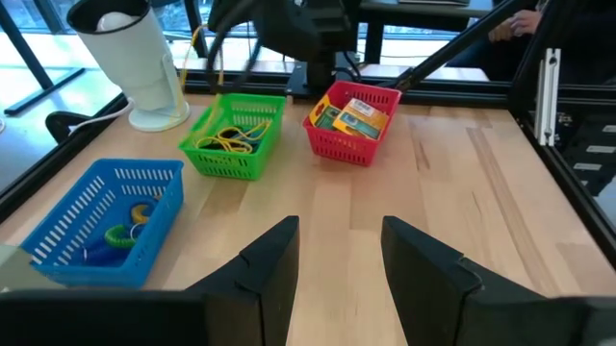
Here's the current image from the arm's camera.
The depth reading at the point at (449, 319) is 64 mm.
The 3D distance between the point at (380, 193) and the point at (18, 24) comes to 4340 mm.
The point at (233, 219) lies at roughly 385 mm from the camera.
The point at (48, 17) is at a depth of 3191 mm.
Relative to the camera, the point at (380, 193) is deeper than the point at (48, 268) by 136 mm.
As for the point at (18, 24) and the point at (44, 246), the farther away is the point at (18, 24).
